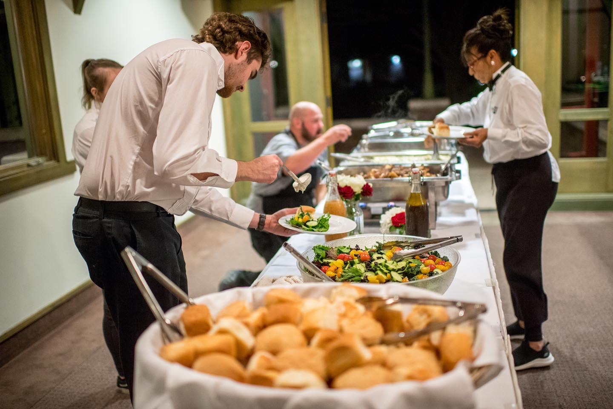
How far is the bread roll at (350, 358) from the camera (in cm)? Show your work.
Endpoints: (325, 368), (369, 349)
Actual size ~ 5.7 cm
Apparent size = sqrt((369 - 325)**2 + (368 - 349)**2) = 48 px
Focal length ~ 560 px
Depth = focal length * actual size / apparent size = 560 * 5.7 / 48 = 66.5 cm
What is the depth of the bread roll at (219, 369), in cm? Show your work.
Endpoints: (193, 363), (246, 376)
Actual size ~ 6.5 cm
Apparent size = sqrt((246 - 193)**2 + (376 - 363)**2) = 55 px
Depth = focal length * actual size / apparent size = 560 * 6.5 / 55 = 66.2 cm
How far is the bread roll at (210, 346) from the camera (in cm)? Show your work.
Endpoints: (188, 341), (236, 341)
Actual size ~ 6.2 cm
Apparent size = 236 - 188 = 48 px
Depth = focal length * actual size / apparent size = 560 * 6.2 / 48 = 72.3 cm
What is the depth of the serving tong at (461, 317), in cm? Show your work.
Endpoints: (366, 308), (487, 308)
Actual size ~ 16.6 cm
Apparent size = 487 - 366 = 121 px
Depth = focal length * actual size / apparent size = 560 * 16.6 / 121 = 76.8 cm
